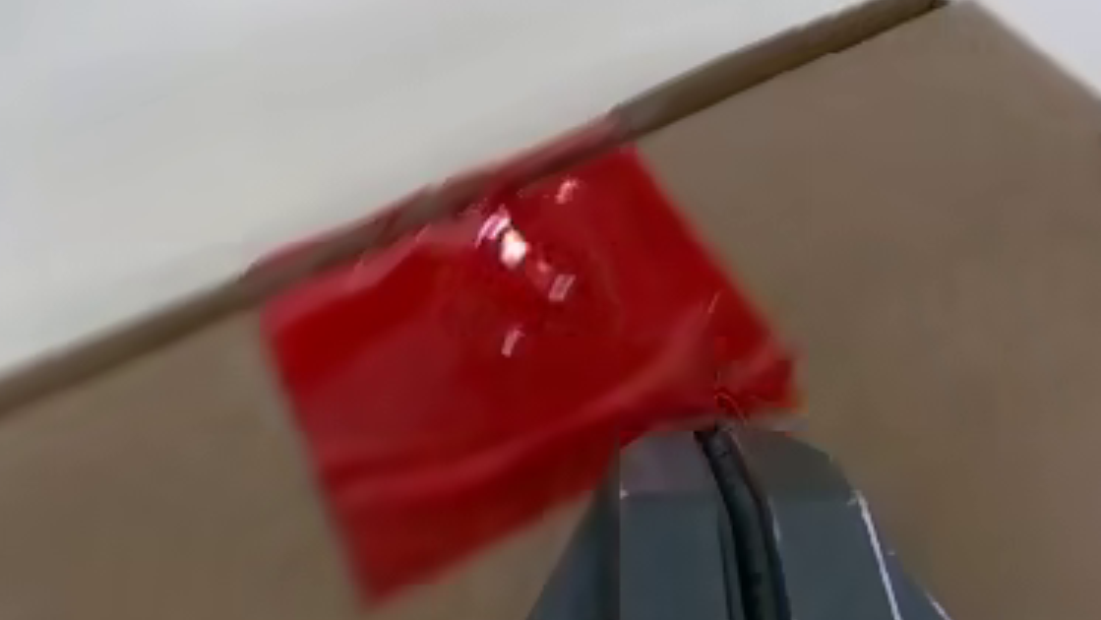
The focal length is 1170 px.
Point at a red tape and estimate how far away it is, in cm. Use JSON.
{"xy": [473, 367], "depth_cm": 11.3}
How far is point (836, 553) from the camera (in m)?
0.07
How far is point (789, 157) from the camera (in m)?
0.13
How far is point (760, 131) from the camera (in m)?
0.14
